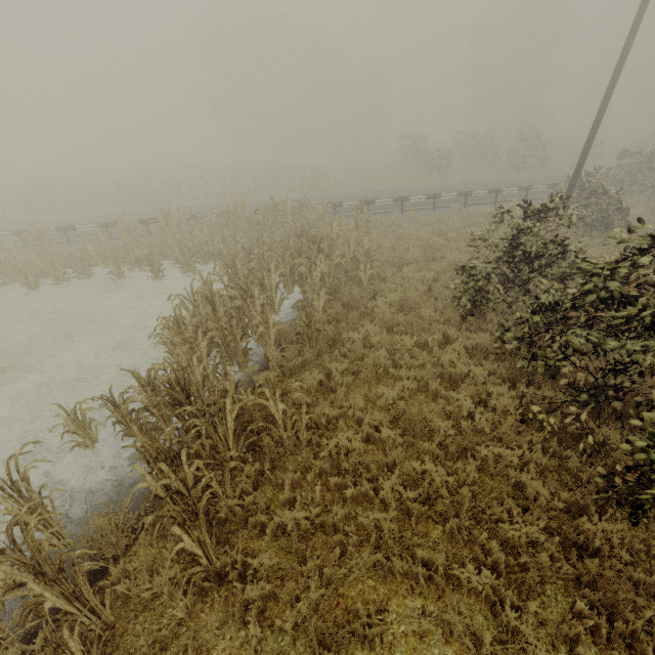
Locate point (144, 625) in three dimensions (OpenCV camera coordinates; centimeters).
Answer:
(-219, 358, 393)

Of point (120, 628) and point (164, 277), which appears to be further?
point (164, 277)

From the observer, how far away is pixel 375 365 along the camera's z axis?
730 cm

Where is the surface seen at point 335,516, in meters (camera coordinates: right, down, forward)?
(0.11, 2.62, 4.55)

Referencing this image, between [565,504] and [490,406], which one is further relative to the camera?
[490,406]

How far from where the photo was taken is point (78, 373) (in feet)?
29.8

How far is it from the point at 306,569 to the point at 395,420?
3066mm

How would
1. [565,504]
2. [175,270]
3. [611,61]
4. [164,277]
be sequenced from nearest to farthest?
[565,504] < [164,277] < [175,270] < [611,61]

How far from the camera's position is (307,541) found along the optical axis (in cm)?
464

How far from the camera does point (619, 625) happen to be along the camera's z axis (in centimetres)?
345

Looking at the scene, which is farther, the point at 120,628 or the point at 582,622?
the point at 120,628

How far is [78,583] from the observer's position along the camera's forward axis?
339cm

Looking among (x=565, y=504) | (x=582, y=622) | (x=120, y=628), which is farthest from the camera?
(x=565, y=504)

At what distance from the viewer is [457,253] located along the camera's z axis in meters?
12.3

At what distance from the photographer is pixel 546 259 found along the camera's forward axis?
7.41m

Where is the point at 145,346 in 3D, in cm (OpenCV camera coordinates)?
(-547, 57, 986)

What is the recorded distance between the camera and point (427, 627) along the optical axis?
3.60 m

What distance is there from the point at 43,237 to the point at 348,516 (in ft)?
55.2

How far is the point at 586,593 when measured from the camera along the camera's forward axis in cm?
389

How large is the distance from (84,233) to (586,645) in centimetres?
2351

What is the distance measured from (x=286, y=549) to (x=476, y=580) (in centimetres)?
247
